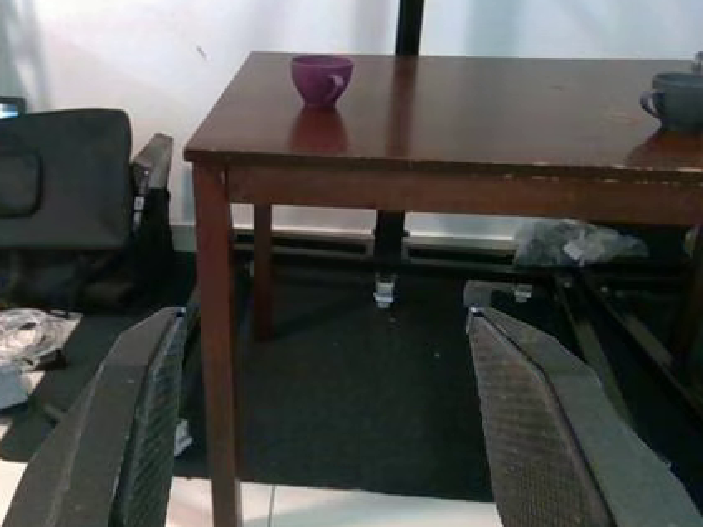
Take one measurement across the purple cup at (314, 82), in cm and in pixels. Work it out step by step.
True size ≈ 7.4 cm
Opposite edges: (294, 82), (349, 82)
Apparent size = 349 - 294 = 55 px
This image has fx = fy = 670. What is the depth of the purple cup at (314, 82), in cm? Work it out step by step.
Depth = focal length × true size / apparent size = 670 × 7.4 / 55 = 90.1 cm
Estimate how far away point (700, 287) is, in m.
1.299
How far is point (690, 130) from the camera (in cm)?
79.5
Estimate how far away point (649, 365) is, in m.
1.244
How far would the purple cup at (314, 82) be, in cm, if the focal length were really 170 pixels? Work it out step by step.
Depth = focal length × true size / apparent size = 170 × 7.4 / 55 = 22.9 cm
